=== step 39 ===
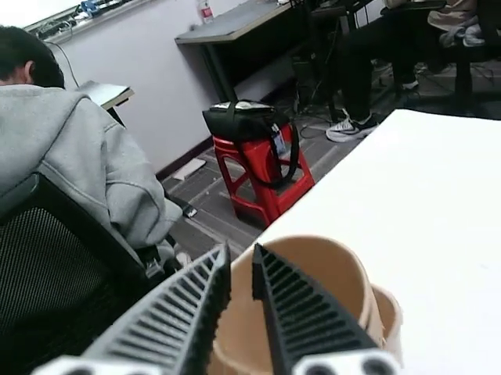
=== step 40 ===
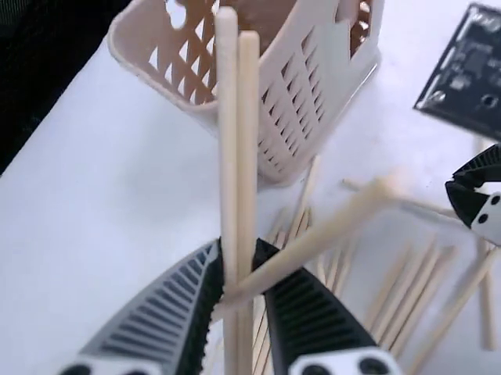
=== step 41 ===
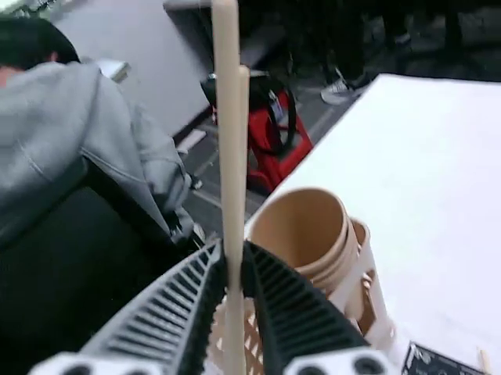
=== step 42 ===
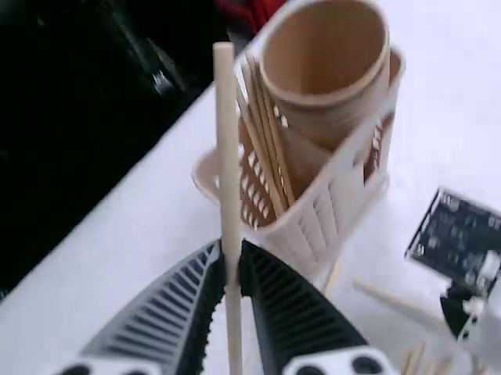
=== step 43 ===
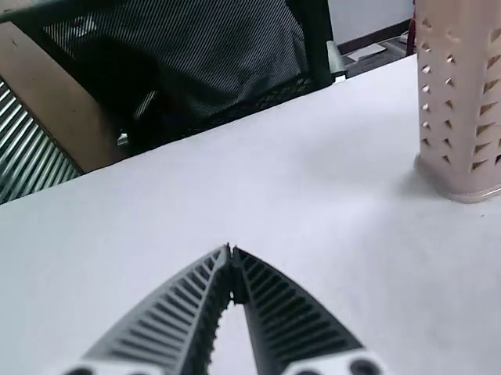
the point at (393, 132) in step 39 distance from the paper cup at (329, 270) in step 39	0.424 m
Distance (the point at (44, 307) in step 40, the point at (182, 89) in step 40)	0.263 m
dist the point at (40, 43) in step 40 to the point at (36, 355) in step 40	0.511 m
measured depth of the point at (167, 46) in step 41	2.196 m
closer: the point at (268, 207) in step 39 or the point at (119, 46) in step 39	the point at (268, 207) in step 39
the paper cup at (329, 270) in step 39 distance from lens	0.177 m
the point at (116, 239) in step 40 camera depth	0.333 m
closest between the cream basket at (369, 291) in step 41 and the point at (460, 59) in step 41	the cream basket at (369, 291) in step 41
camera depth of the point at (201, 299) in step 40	0.098 m
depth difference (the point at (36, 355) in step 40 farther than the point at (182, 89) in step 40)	0.105 m
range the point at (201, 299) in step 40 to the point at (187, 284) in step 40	0.008 m
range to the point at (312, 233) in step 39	0.441 m
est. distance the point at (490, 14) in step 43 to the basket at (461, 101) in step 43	0.057 m
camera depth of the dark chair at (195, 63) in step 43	0.647 m
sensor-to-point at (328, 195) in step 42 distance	0.260 m
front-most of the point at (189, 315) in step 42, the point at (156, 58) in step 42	the point at (189, 315) in step 42
